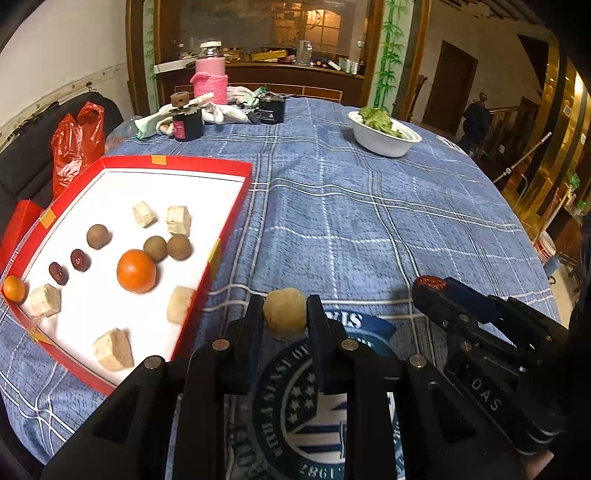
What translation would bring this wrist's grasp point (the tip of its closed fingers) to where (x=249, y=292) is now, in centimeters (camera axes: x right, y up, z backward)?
(-2.5, -0.3, -3.6)

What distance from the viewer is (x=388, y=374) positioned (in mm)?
64

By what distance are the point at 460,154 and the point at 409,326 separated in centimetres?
60.5

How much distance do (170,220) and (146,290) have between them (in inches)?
2.61

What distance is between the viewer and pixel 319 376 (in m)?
0.068

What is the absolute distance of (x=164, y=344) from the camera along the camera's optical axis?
13.4 cm

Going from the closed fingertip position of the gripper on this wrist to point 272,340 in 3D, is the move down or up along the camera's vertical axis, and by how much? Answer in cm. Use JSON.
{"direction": "down", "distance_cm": 3.2}

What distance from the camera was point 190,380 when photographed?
5.6 cm

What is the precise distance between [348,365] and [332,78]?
125.2 centimetres

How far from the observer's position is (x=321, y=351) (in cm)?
7.6

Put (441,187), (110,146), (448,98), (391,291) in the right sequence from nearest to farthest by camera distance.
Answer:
(391,291), (441,187), (110,146), (448,98)

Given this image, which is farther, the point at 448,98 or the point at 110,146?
the point at 448,98

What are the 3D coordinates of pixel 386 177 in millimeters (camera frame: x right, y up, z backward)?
(148, 94, -296)

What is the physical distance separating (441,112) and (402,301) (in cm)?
517.0

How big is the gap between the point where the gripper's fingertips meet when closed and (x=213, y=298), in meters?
0.063

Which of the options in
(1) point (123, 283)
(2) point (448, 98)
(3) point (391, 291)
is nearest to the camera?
(1) point (123, 283)

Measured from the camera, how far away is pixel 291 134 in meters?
0.374

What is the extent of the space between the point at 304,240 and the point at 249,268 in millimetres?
62

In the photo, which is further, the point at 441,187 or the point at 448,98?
the point at 448,98

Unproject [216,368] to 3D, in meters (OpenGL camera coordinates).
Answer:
(-0.022, -0.042, -0.064)

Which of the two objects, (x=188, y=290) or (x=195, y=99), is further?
(x=195, y=99)

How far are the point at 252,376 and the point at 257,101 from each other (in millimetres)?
494

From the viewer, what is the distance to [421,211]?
0.892ft

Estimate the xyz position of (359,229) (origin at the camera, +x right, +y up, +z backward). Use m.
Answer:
(0.080, 0.013, -0.233)

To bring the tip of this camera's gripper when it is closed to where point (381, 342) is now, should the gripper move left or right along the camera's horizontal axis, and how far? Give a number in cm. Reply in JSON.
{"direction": "right", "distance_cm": 7.4}

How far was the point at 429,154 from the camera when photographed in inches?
16.99

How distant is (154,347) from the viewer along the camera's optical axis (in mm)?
131
